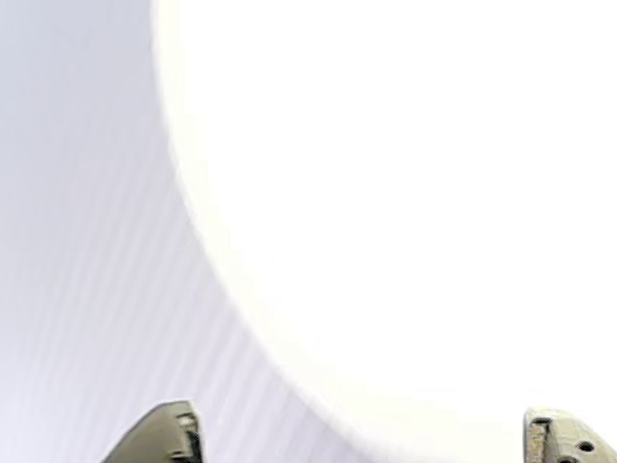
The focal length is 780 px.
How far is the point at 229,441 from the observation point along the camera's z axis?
0.253m

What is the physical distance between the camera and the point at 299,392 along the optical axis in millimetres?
245

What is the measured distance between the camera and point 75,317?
28.6 cm

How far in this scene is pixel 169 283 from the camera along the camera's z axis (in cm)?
26.4

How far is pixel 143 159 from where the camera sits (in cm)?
26.9

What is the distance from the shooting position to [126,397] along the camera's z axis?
0.273m

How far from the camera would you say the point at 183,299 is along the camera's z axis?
0.857ft
